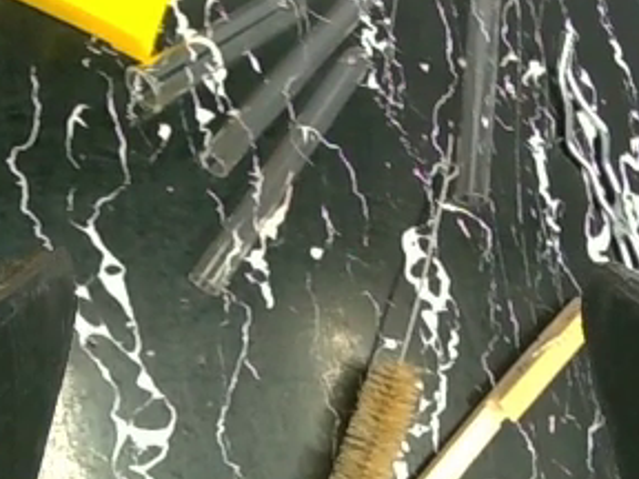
(1) What is the direct line distance between the surface at (351, 165) and the surface at (138, 302) (mm)?
Solution: 128mm
(2) What's the spatial distance between the surface at (331, 347) and the surface at (138, 309) (mm)?
Solution: 93mm
(3) What's the camera depth reading for the surface at (420, 118) (mm)?
Solution: 456mm
